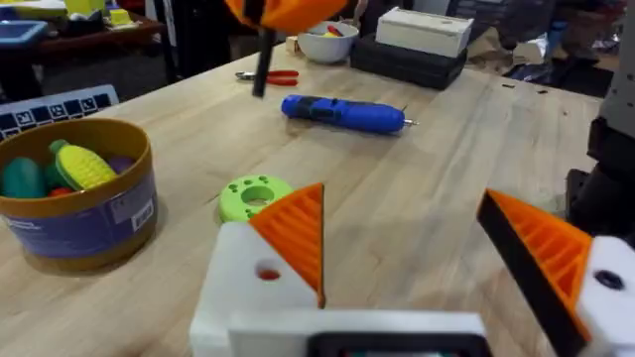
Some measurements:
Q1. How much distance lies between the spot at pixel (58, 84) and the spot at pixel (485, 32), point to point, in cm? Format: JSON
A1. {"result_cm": 304.3}

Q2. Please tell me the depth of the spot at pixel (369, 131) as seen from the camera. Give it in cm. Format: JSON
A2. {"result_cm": 60.0}

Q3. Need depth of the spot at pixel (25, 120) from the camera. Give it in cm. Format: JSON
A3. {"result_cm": 128.7}

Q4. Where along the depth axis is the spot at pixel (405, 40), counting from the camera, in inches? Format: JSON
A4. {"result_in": 31.3}

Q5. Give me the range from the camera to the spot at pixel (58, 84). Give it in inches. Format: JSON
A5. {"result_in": 111.7}

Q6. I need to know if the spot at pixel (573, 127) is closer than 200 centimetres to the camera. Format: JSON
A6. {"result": true}

